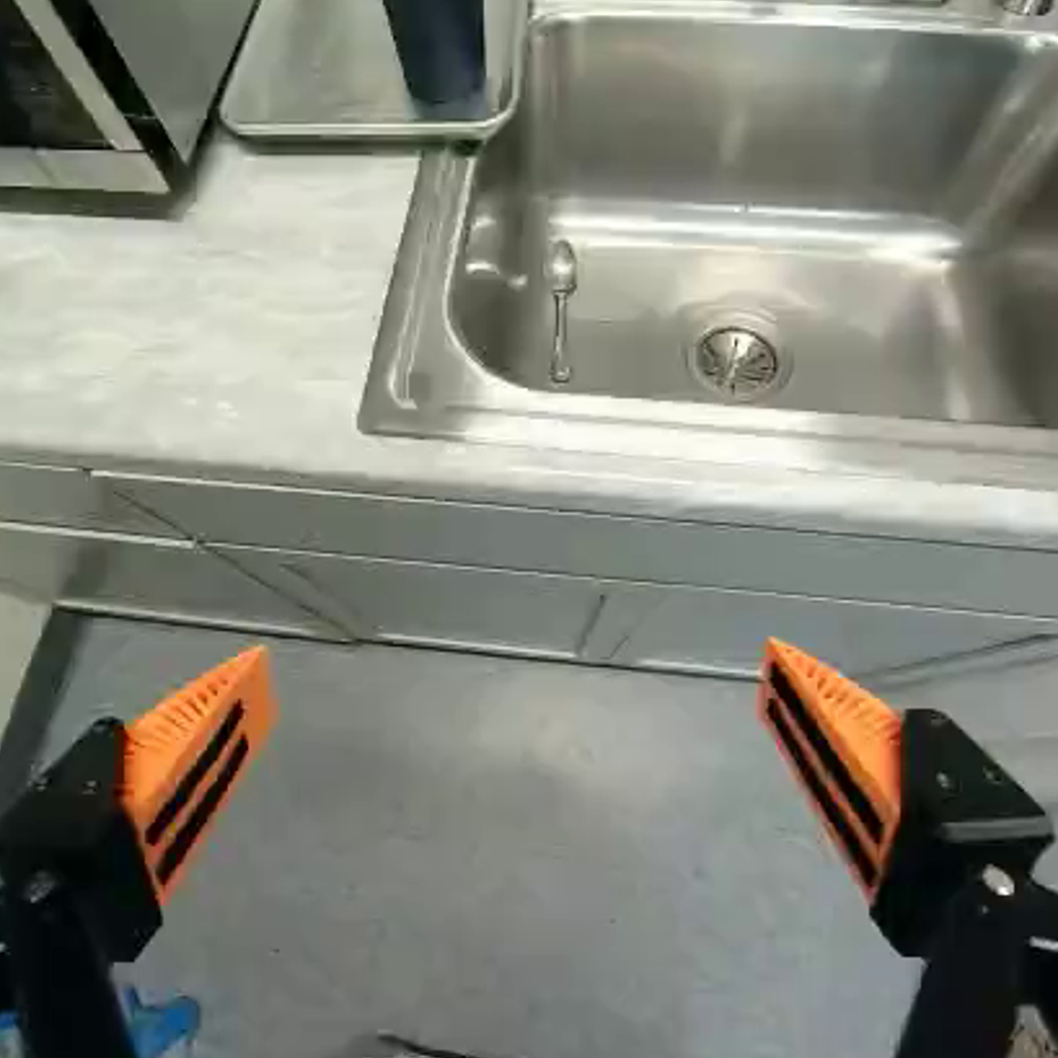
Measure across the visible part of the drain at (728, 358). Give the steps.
Actual size: about 9.3 cm
Opposite edges: (696, 342), (779, 384)
Apparent size = sqrt((779 - 696)^2 + (384 - 342)^2) = 93 px
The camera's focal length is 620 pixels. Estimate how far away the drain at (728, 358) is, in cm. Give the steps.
Distance = focal length * actual size / apparent size = 620 * 9.3 / 93 = 62.0 cm
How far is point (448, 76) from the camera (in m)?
0.47
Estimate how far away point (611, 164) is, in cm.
65.4
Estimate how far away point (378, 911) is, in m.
0.96
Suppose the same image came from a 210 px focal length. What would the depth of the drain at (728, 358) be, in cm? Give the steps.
Distance = focal length * actual size / apparent size = 210 * 9.3 / 93 = 21.0 cm
